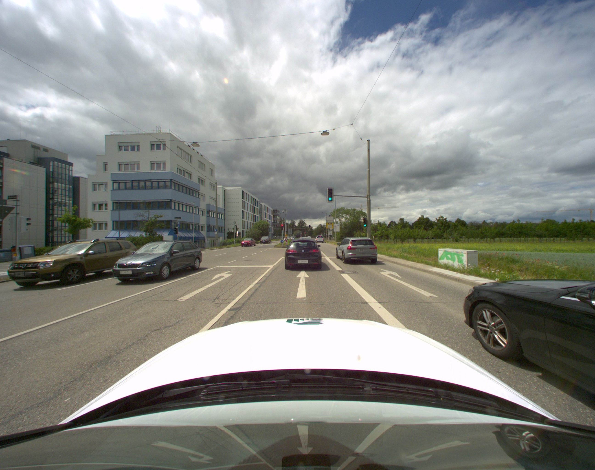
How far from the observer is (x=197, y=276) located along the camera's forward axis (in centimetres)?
885

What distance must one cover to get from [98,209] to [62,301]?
49.0 m

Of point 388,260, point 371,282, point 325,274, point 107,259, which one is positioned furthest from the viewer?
point 388,260

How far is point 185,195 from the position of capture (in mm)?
44398

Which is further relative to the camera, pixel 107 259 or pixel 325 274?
pixel 107 259

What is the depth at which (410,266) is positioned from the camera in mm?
10284

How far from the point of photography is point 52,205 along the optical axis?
4825 cm

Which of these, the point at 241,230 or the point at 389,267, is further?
the point at 241,230

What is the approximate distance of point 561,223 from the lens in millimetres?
58518

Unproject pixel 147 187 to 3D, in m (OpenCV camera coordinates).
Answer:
(-29.68, -8.70, 42.80)

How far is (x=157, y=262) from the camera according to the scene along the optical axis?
8.39 meters

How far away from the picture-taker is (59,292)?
6.83 m

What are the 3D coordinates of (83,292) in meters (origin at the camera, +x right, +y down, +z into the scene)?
(-6.59, 1.74, 6.73)

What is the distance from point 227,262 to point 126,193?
39.1m

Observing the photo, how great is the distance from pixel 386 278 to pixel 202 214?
55.2 m

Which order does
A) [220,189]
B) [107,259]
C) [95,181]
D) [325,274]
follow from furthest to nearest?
[220,189]
[95,181]
[107,259]
[325,274]

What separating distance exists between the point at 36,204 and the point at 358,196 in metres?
63.9

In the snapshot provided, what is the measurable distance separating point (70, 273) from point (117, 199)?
136 feet

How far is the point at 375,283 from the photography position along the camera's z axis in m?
7.14

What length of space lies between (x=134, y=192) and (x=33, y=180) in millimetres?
24179

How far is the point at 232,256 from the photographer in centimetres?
1823

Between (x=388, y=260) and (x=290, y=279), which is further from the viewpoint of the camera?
(x=388, y=260)

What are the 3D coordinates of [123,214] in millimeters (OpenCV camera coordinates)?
(-32234, -3446, 40353)
